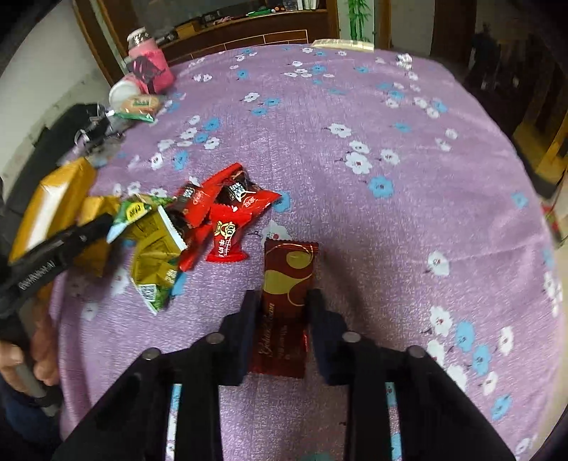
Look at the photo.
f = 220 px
Prompt: Could you work out the distance between the slim maroon-and-gold wafer bar near (288, 279) and the purple floral tablecloth near (355, 220) in cm?
Response: Around 6.4 cm

Prompt: Give the depth of the slim maroon-and-gold wafer bar near (288, 279) relative to the camera. Answer in cm.
Response: Around 12.4 cm

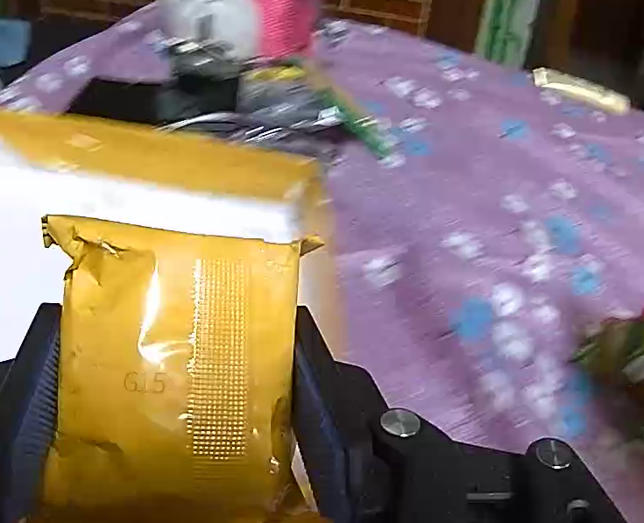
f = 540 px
Prompt: Could you work out the distance between the point at (346, 501) and the gold foil snack packet near (175, 387) in cm?
Response: Around 3.9 cm

Prompt: Give the depth of the gold foil snack packet near (175, 387) relative to the camera. Answer in cm.
Response: Around 9.6 cm

